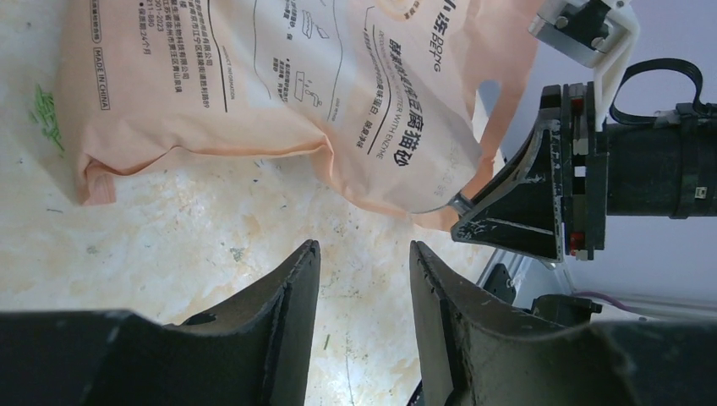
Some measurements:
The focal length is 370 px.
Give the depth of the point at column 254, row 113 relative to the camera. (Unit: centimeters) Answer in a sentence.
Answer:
The point at column 254, row 113 appears at a camera distance of 21.3 centimeters.
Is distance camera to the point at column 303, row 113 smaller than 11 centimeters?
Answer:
nope
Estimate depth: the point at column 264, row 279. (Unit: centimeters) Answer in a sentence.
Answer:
The depth of the point at column 264, row 279 is 10.3 centimeters.
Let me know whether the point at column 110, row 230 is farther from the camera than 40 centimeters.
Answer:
nope
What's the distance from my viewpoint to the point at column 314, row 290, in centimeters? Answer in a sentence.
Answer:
The range from the camera to the point at column 314, row 290 is 12.5 centimeters.
